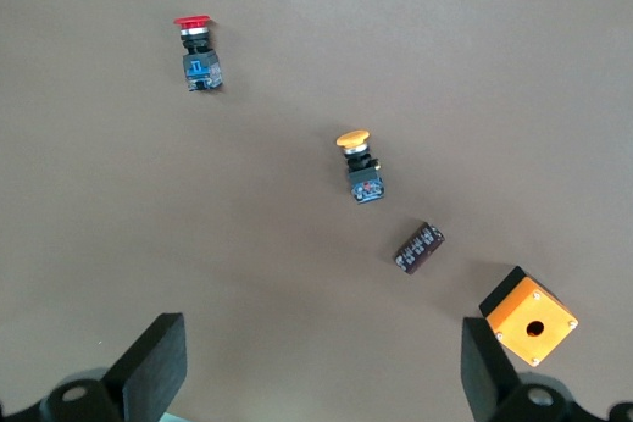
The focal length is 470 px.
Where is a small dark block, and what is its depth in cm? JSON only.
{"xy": [417, 248], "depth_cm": 56.7}
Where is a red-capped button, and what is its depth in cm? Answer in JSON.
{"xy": [195, 50], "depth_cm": 50.8}
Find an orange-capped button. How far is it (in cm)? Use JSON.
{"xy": [359, 168], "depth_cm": 54.6}
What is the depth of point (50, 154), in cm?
56.2
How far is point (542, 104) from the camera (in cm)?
55.6
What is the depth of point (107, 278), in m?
0.598
